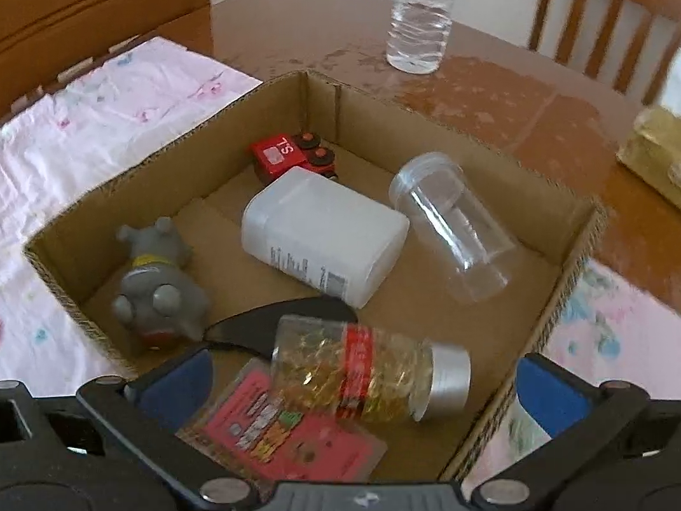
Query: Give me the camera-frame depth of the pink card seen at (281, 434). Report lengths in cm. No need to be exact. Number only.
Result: 22
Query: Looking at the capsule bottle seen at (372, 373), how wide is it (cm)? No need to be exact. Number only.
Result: 5
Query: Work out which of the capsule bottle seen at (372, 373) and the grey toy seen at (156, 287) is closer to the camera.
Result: capsule bottle
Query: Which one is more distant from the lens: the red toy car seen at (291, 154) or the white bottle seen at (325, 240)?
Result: red toy car
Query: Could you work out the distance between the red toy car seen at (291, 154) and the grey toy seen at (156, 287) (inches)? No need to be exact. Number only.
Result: 5
